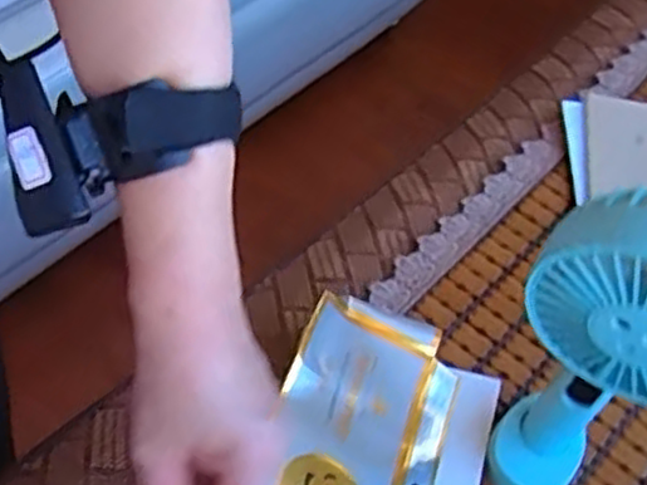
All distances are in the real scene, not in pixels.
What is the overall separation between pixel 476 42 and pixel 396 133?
31.3 cm

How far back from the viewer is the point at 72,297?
1339 mm

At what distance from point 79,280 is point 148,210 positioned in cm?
105.0

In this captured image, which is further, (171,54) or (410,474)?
(410,474)

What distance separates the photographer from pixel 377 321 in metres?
0.548

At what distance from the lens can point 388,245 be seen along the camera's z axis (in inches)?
24.84

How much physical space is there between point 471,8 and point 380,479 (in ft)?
4.684

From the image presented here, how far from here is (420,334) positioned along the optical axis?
1.829 ft

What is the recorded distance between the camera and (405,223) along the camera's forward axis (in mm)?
649

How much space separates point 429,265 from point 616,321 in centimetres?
23.9

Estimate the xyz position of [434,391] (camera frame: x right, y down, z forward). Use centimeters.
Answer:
(7.1, 9.7, 54.5)

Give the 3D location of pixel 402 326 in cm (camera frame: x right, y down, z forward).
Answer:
(5.1, 5.5, 55.3)

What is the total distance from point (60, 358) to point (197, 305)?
1039mm

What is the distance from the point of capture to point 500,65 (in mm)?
1635

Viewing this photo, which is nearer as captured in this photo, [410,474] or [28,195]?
[28,195]

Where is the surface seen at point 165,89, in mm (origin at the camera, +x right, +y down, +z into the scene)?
(-64, -60, 343)

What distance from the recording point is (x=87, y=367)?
132.9 cm

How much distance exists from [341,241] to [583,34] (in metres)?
0.354

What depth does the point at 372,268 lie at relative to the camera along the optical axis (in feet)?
2.022

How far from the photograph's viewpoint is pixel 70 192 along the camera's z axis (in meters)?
0.362
